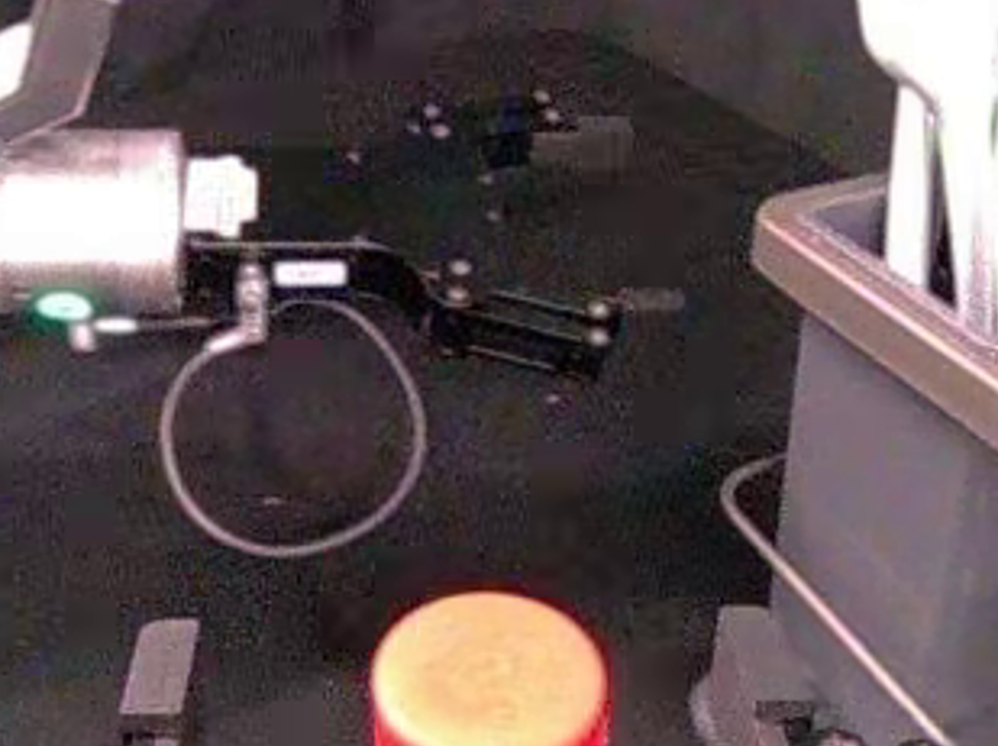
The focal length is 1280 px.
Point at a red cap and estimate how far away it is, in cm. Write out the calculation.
Position in the image: (492, 708)
Edges: (376, 742), (605, 742)
Apparent size = 605 − 376 = 229 px
Actual size ≈ 2.7 cm
Distance from the camera = focal length × actual size / apparent size = 1280 × 2.7 / 229 = 15.1 cm
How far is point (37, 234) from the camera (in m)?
0.36
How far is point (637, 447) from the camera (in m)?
0.47
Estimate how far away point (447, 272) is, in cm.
37.7
